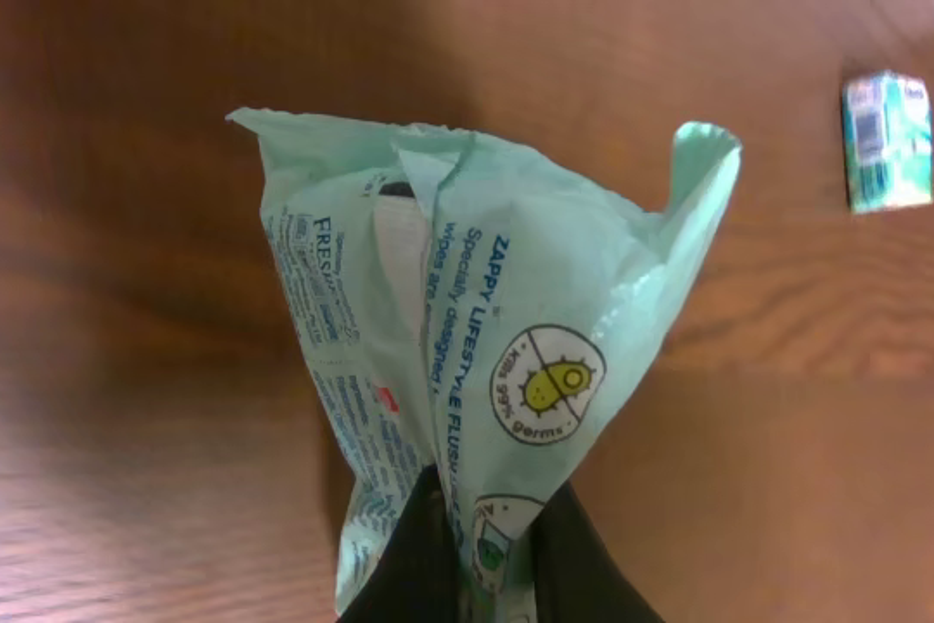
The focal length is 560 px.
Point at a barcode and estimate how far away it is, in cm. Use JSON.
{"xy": [869, 122], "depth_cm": 32.4}
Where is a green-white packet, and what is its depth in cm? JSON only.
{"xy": [488, 282], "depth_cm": 7.3}
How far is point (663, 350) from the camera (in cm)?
23.2
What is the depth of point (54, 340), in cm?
11.4
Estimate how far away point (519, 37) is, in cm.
19.1
